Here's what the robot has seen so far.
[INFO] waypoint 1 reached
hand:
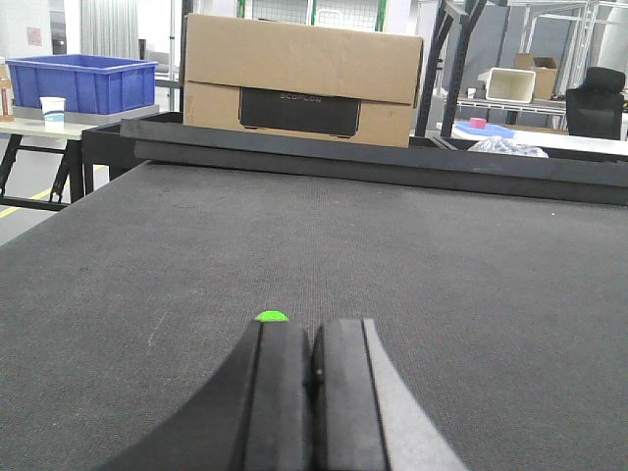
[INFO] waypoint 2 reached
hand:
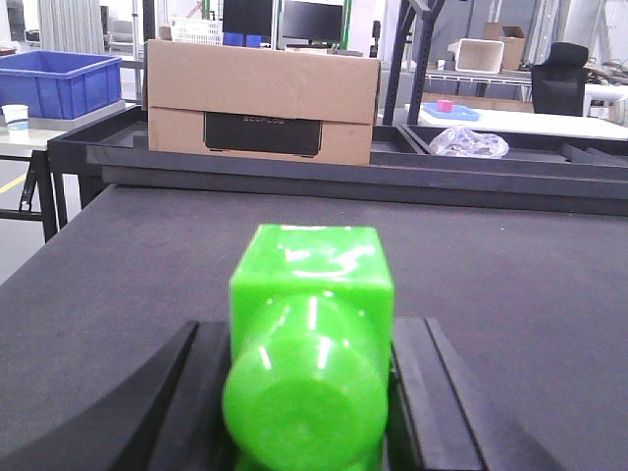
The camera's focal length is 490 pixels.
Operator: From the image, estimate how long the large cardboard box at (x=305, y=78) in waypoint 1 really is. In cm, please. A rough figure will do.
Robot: around 47 cm
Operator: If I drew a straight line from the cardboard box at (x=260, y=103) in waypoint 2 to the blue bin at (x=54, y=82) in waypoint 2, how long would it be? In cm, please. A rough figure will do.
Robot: roughly 81 cm
